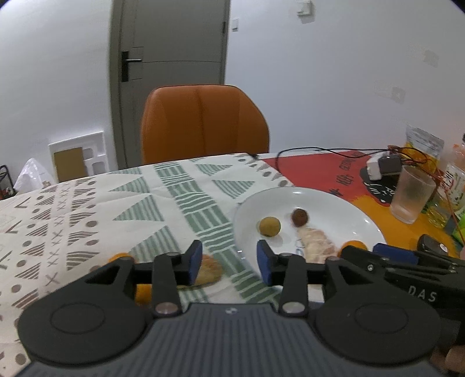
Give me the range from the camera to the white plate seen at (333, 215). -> 11.8 in.
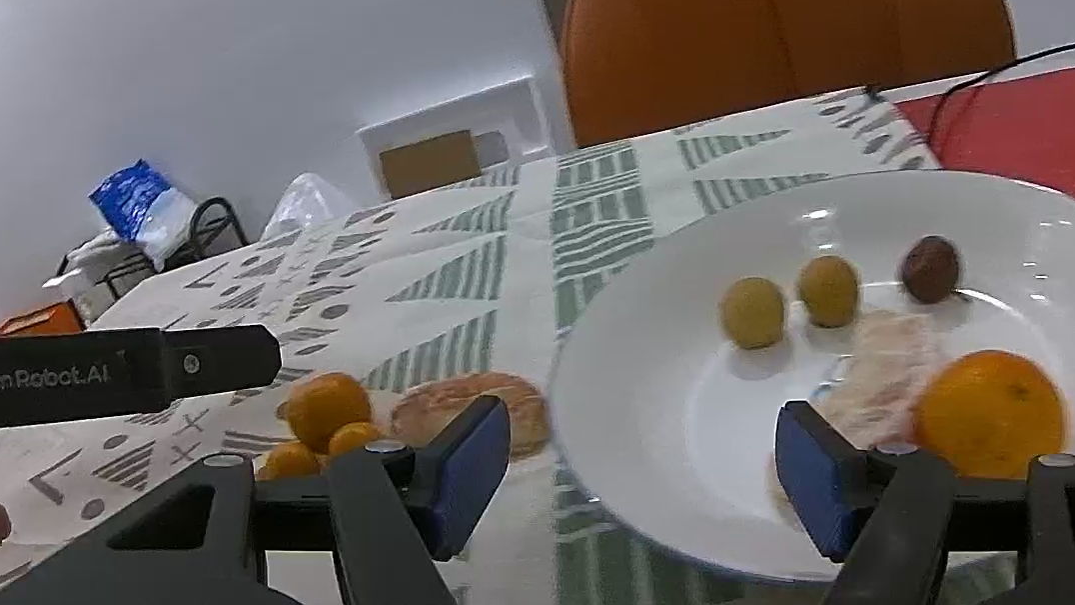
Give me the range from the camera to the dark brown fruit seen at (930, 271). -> 10.5 in.
